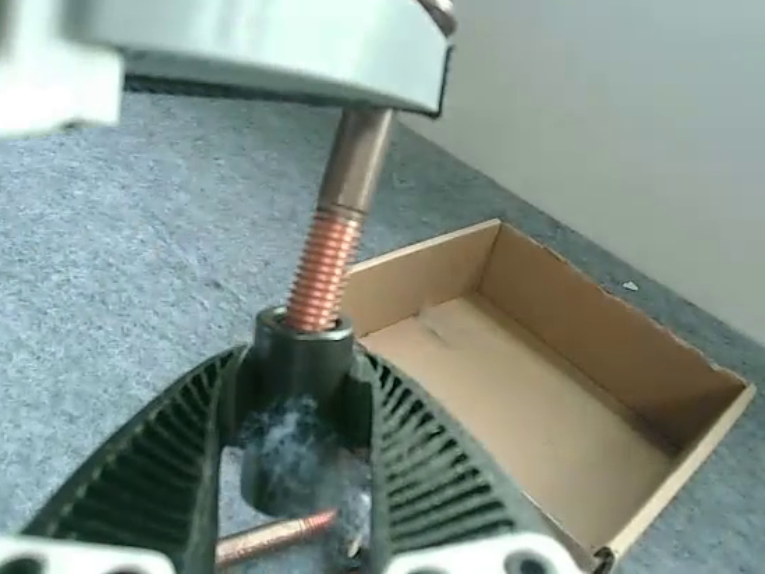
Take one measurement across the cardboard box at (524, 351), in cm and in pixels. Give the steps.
Actual span ≈ 14.9 cm
Opposite edges: (406, 248), (679, 487)
Span in pixels = sqrt((679 - 406)^2 + (487 - 248)^2) = 363 px
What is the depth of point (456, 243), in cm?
33.7
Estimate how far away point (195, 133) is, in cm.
48.4
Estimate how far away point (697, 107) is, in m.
0.418
